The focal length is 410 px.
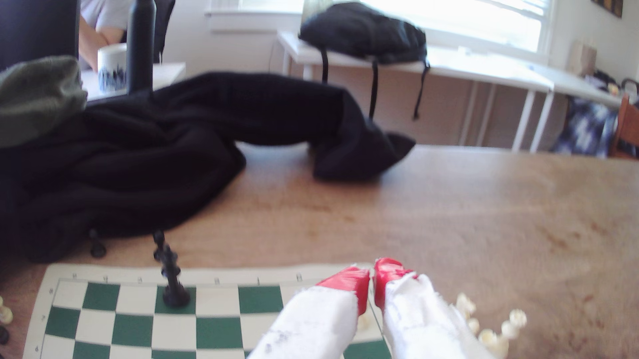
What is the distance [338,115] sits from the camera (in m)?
0.514

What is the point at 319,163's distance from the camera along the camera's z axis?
0.514 m

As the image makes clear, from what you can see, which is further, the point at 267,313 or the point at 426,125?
the point at 426,125

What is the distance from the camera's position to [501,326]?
1.066 ft

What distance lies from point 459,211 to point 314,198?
180 mm

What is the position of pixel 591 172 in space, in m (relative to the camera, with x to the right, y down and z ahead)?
(0.523, -0.031, 0.683)

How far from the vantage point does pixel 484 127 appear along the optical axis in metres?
2.270

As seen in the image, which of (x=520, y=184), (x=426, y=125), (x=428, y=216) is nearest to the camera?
(x=428, y=216)

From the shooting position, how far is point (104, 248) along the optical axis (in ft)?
1.122

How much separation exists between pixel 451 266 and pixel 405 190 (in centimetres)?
14.8

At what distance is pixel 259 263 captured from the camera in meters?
0.370

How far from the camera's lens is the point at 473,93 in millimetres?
2152

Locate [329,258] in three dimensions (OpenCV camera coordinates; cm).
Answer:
(-0.6, 6.7, 39.0)

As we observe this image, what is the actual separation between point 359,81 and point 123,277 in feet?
5.431

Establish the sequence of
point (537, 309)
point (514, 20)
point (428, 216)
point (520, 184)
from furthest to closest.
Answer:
point (514, 20) → point (520, 184) → point (428, 216) → point (537, 309)

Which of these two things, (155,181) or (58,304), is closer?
(58,304)

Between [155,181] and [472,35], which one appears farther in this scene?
[472,35]

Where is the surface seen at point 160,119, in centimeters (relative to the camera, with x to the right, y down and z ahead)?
(-20.8, -8.2, 44.4)

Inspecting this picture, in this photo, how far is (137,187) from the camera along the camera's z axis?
38.6cm

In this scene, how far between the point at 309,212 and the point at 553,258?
0.980ft

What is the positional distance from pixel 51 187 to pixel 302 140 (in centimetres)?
32.9

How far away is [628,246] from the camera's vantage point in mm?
462

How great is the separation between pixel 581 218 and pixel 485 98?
1821 millimetres
